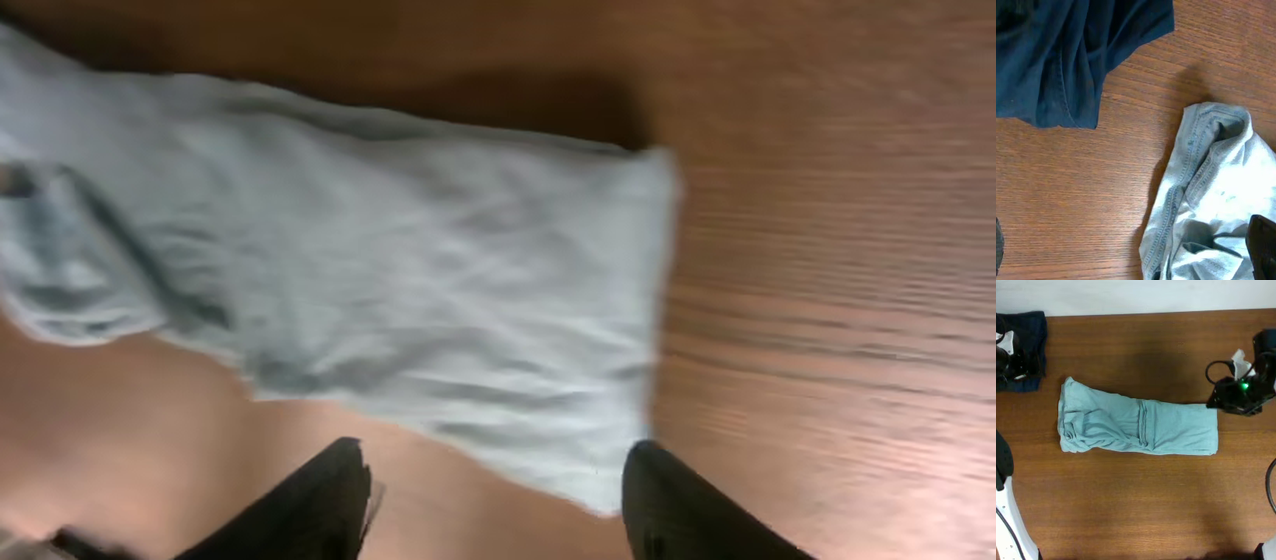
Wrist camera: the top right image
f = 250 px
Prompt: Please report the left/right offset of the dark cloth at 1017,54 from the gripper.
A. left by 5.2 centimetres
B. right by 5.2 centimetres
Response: A.

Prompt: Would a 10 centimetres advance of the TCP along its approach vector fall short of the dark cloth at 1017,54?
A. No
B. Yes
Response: A.

